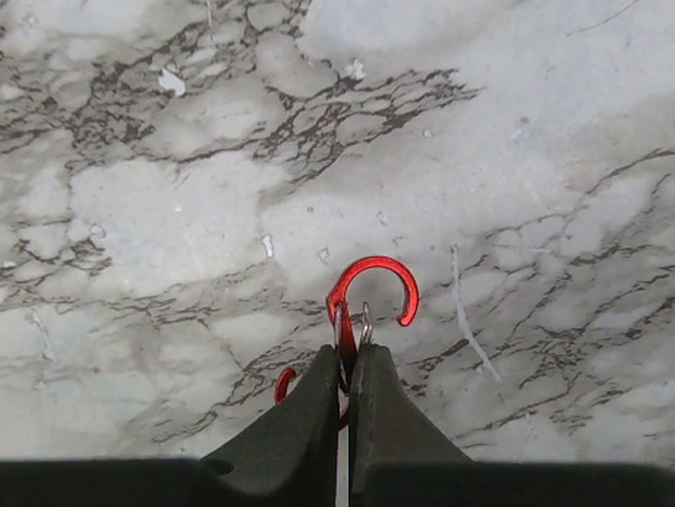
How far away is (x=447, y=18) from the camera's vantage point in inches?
6.94

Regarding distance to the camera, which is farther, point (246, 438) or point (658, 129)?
point (658, 129)

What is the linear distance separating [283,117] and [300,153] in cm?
1.2

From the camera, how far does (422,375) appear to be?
173mm

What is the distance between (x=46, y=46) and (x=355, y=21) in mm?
94

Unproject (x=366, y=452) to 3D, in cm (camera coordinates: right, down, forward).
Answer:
(0.4, 2.7, 7.8)

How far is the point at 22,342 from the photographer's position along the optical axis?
18.1 cm

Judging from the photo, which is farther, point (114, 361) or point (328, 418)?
point (114, 361)

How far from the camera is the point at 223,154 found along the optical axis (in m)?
0.179

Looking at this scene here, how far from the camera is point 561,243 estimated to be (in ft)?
0.565

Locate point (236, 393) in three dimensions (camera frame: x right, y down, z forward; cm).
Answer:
(-3.1, 4.3, 17.6)

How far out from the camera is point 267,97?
17.9 cm

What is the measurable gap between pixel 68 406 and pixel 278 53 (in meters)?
0.126

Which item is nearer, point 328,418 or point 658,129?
point 328,418

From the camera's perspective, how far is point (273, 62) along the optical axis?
7.04 inches

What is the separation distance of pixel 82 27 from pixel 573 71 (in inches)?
5.89

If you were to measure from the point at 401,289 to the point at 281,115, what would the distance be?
0.210ft

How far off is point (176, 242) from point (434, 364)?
8.7 centimetres

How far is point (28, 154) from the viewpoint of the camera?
7.17 inches

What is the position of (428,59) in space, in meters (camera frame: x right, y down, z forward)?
(0.028, -0.059, 0.176)

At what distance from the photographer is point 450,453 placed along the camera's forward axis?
0.251ft
